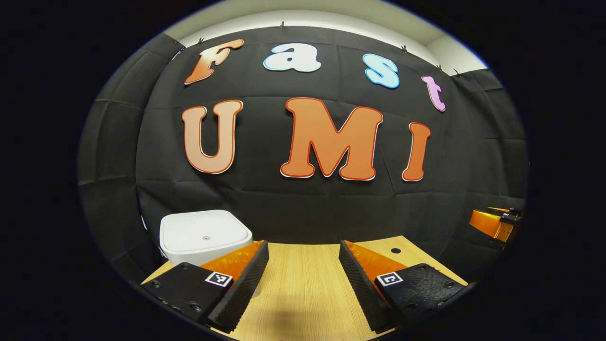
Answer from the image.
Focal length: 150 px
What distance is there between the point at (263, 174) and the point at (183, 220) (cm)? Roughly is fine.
32 centimeters
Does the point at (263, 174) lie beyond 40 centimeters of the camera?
Yes
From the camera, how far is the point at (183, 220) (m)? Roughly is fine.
0.29 meters
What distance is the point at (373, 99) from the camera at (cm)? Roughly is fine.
47 centimeters
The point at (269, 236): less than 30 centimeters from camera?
No
